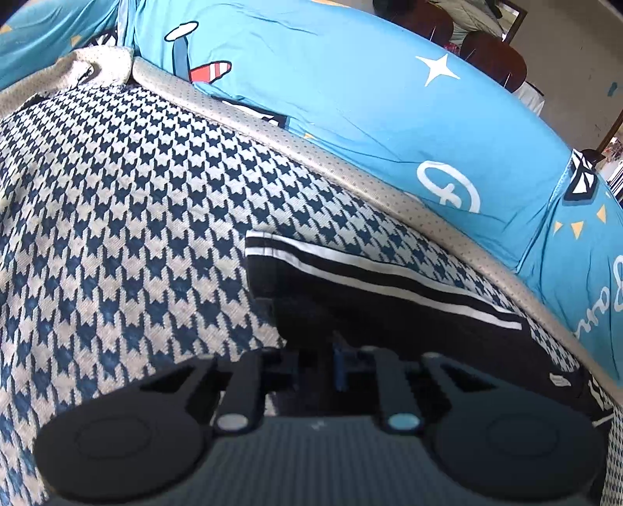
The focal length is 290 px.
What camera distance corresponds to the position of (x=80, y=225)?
15.6cm

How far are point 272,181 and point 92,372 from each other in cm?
20.1

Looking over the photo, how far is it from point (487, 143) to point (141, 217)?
31.4cm

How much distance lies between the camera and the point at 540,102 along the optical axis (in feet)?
3.605

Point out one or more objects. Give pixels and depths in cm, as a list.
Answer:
- seat (129, 218): 17.4 cm

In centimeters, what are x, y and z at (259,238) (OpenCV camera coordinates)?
(-3.9, -2.0, 19.1)

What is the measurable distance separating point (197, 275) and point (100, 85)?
0.341m

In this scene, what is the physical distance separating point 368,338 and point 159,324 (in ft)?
0.409

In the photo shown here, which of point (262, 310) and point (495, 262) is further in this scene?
point (495, 262)

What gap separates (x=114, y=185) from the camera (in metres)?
0.184

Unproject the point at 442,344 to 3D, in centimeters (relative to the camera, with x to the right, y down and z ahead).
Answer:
(8.9, 5.4, 19.1)

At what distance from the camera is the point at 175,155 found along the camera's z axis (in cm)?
22.4

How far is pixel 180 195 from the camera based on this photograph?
0.662 ft

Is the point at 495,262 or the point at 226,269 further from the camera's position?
the point at 495,262

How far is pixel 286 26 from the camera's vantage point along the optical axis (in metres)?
0.243

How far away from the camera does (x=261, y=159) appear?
0.257 metres

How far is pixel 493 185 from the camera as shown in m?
0.250

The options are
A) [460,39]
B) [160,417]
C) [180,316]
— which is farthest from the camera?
[460,39]
